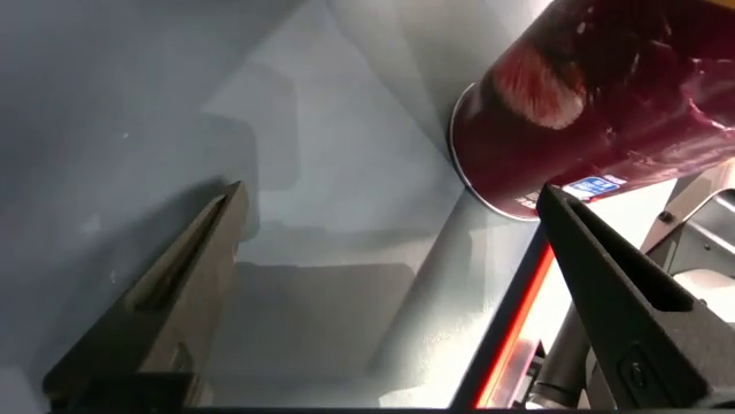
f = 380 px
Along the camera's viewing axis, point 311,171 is 14.7 centimetres out.
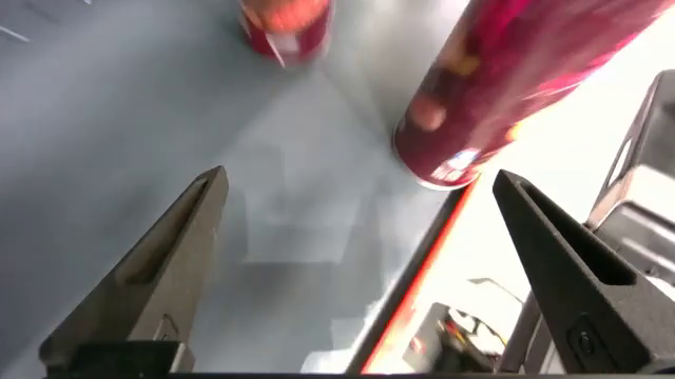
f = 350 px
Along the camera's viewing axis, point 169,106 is 23.8 centimetres out.
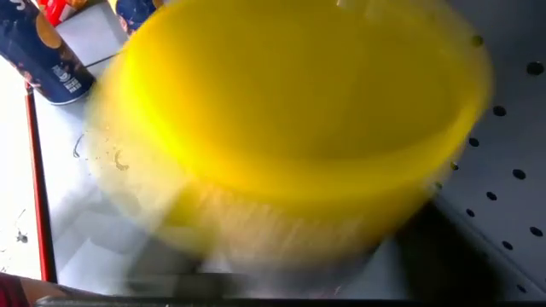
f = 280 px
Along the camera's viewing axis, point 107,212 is 26.5 centimetres out.
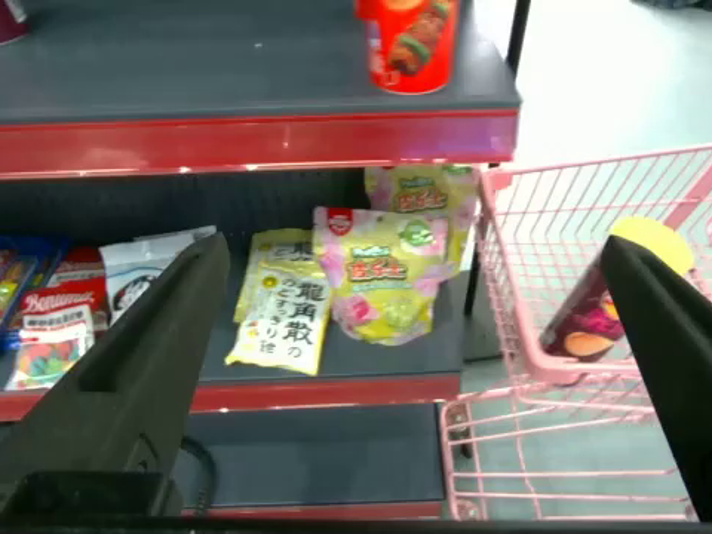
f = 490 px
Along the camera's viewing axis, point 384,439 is 100.4 centimetres out.
